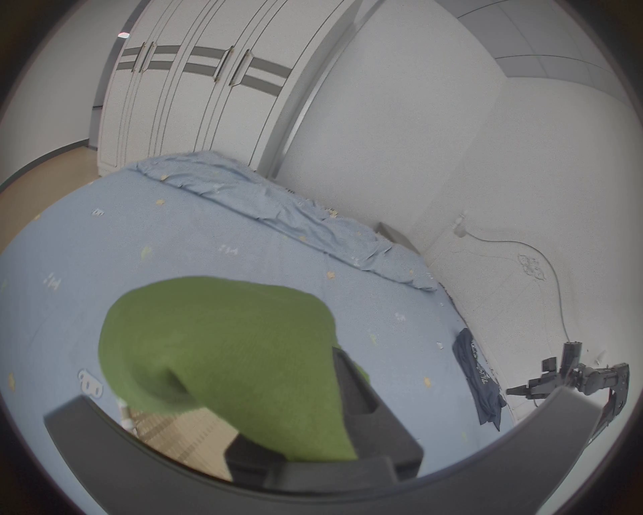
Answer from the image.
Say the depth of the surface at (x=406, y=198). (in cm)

164.7 centimetres

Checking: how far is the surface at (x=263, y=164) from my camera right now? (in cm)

107.6 centimetres

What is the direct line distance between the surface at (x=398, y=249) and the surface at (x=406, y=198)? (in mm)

950 millimetres

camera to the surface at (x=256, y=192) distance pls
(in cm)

62.8 centimetres

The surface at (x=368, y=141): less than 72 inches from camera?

Yes

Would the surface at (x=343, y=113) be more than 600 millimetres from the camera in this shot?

Yes

